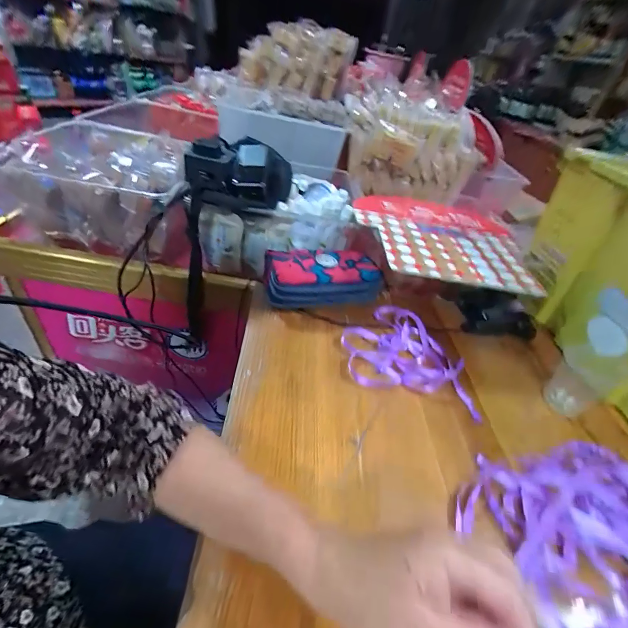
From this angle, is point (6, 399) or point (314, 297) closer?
point (6, 399)

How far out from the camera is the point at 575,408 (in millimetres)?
440

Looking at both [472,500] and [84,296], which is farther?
[84,296]

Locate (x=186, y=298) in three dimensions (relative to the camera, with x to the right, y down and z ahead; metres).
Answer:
(-0.224, -0.026, 0.596)

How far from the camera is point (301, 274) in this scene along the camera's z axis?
499 mm

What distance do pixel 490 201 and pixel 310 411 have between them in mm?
1077

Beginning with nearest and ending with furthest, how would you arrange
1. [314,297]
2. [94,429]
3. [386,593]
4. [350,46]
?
[386,593] < [94,429] < [314,297] < [350,46]

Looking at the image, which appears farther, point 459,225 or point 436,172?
point 436,172

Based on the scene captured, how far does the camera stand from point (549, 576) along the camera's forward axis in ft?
0.909

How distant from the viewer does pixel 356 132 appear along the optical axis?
0.783 metres

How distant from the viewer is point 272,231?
22.55 inches

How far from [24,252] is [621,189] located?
2.993 feet

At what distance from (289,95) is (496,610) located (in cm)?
99.7

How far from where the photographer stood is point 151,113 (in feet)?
4.280

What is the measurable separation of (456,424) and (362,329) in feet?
0.555

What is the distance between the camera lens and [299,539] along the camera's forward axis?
0.706 ft

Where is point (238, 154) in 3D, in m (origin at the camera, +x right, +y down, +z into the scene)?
(-0.131, -0.277, 0.587)

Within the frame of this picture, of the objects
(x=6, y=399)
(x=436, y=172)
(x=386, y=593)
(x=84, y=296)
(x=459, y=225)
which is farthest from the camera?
(x=436, y=172)

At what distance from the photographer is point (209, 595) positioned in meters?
0.247

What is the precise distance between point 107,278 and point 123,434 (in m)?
0.416

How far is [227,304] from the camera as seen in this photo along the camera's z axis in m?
0.594

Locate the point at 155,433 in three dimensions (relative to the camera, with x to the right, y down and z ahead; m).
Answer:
(-0.123, 0.092, 0.263)

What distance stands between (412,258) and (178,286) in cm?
38.8
